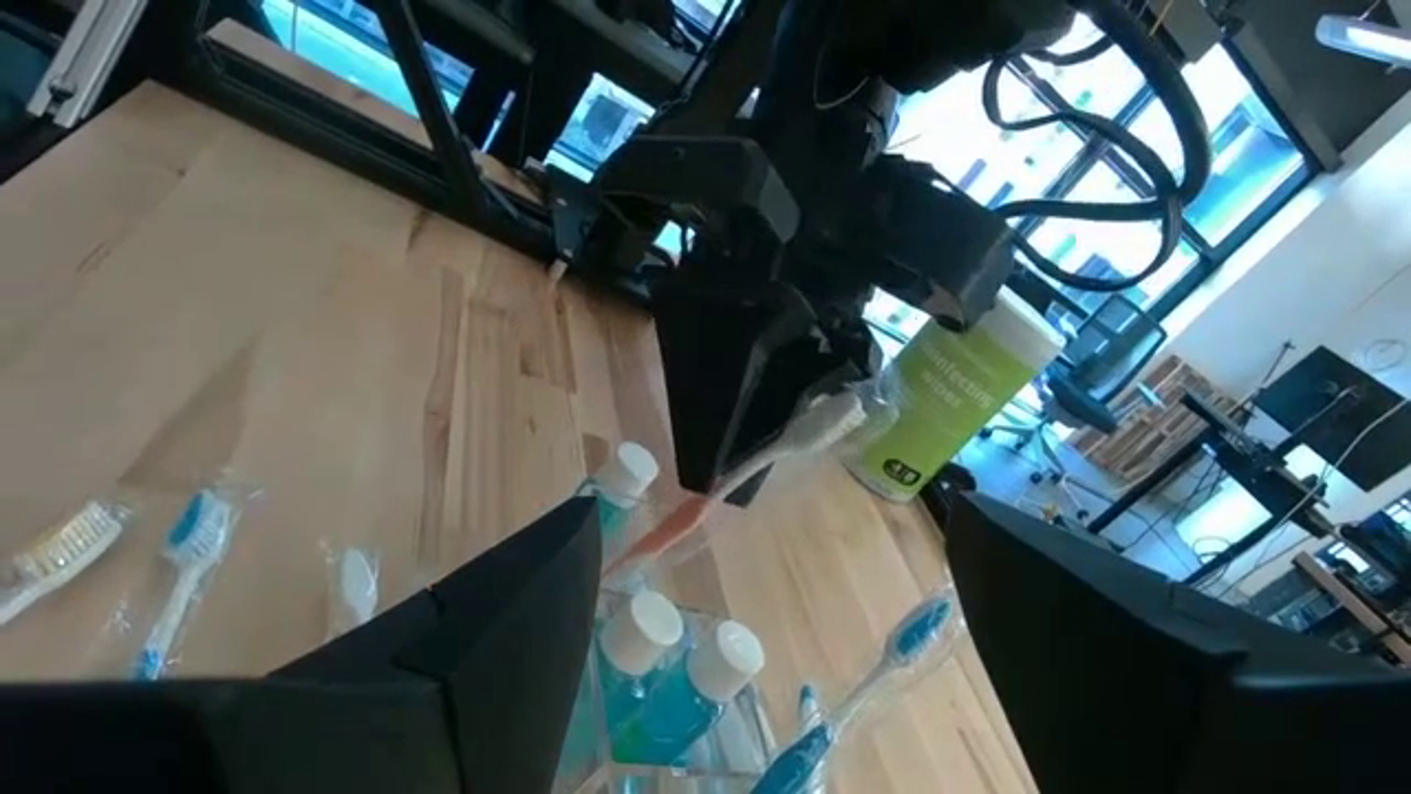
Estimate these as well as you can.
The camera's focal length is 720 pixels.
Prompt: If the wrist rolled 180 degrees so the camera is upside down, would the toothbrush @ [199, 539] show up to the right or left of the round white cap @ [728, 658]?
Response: Right

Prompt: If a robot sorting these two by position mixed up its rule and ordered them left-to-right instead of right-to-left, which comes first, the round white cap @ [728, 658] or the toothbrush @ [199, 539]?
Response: The toothbrush

